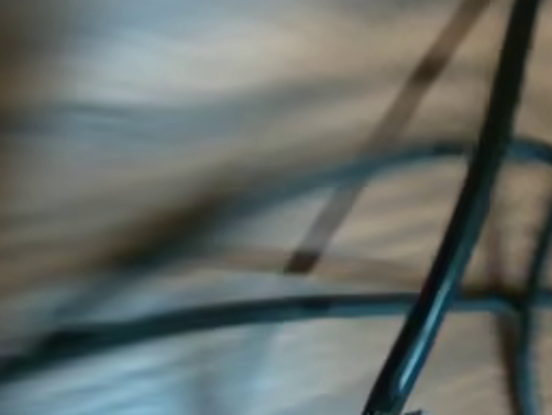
Pixel 147,327 appears at a camera distance of 12 cm.
The estimated distance from pixel 147,327 to pixel 170,173 is 3 cm.
Looking through the camera, pixel 303,185 is about 12 cm away.
The distance from the camera to pixel 196,48 comes out to 11 cm.
The camera sees pixel 411,229 at a depth of 13 cm.
The camera is separated from pixel 454,63 by 12 cm.
